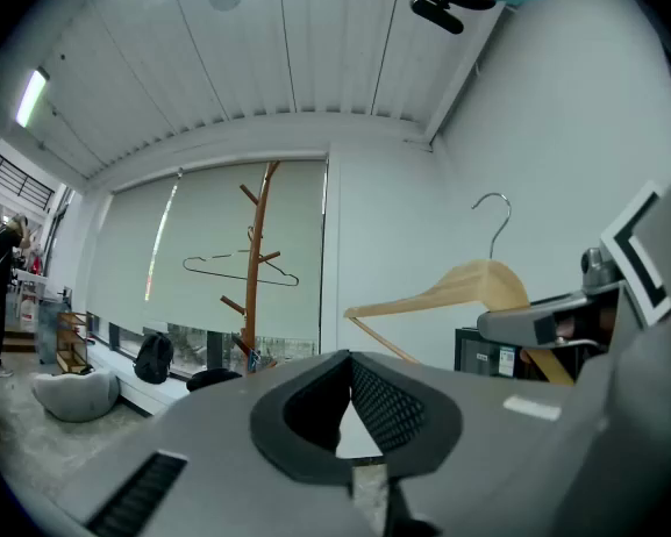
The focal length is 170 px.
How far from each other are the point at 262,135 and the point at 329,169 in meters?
0.81

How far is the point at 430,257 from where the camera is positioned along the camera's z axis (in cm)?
115.0

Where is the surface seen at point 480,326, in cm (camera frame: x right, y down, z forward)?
(14.5, 5.9, 14.1)

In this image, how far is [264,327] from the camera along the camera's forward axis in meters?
1.25

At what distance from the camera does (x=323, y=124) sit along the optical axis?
51.40 inches

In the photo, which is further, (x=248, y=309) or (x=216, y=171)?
(x=216, y=171)

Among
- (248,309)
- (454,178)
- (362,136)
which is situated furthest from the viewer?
(362,136)

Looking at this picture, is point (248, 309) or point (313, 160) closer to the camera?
point (248, 309)

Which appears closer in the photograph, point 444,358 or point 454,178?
point 444,358

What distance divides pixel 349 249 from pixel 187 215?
5.368 ft

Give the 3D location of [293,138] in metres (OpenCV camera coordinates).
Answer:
(-0.405, -1.221, 1.411)

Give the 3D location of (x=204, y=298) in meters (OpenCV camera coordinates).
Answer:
(-1.096, 0.251, 1.274)

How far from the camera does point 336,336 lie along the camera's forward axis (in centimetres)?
103.9

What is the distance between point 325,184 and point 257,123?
92.0 centimetres

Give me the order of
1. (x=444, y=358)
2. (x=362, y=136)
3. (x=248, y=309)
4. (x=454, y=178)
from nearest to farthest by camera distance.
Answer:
(x=248, y=309) → (x=444, y=358) → (x=454, y=178) → (x=362, y=136)

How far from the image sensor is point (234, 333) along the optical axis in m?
1.23

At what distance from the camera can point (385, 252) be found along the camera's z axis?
1152 millimetres

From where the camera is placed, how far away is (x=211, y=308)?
1.26m

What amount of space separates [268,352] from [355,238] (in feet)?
3.60

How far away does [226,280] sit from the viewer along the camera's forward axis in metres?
1.31

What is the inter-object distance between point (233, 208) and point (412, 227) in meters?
1.53

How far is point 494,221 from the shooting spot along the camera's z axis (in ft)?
2.83

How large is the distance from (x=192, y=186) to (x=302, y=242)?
4.758ft
